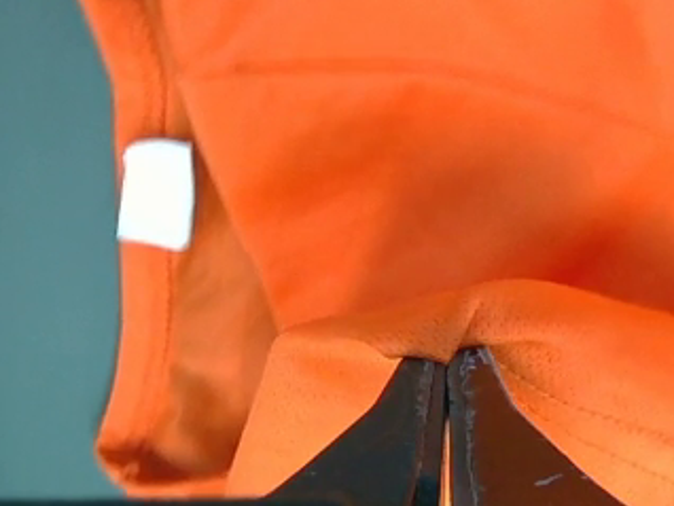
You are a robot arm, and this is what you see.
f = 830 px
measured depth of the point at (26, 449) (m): 0.25
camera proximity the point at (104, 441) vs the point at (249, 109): point at (249, 109)
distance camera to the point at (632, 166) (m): 0.19
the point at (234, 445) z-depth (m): 0.24
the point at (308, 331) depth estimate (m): 0.16
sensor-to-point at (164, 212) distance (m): 0.21
